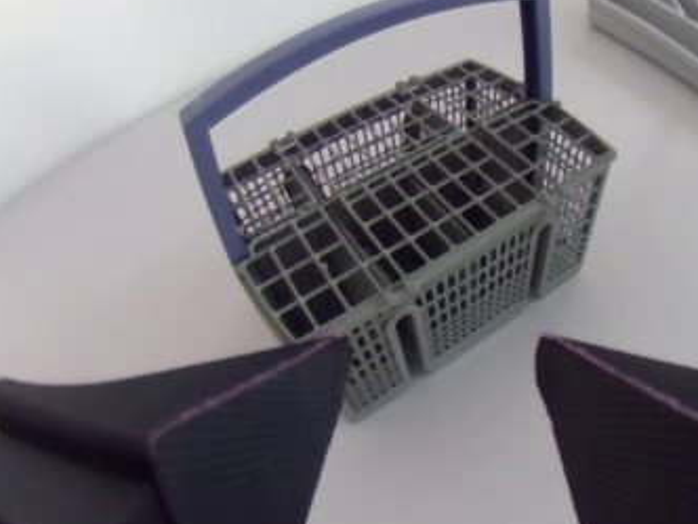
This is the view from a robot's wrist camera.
Pixel column 286, row 243 and pixel column 156, row 228 differ in depth, and the closer of them is pixel column 286, row 243.
The camera is separated from pixel column 68, row 83 by fifty-four centimetres.
The actual distance between pixel column 268, row 432 and pixel column 87, row 358 is close to forty centimetres.
The straight-line distance between pixel column 68, row 83 and pixel column 286, row 243 is fifty-two centimetres.
The camera is separated from pixel column 202, row 369 by seven centimetres.
